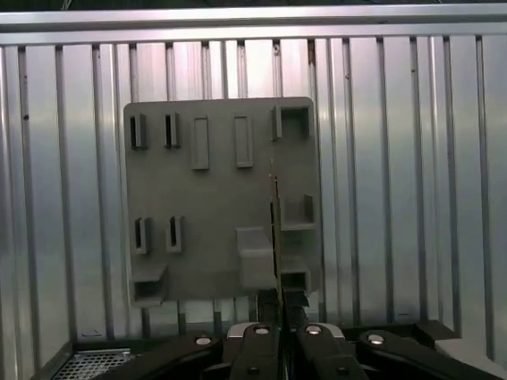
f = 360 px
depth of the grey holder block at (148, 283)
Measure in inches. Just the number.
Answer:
14.2
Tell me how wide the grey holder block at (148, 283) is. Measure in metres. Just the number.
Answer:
0.037
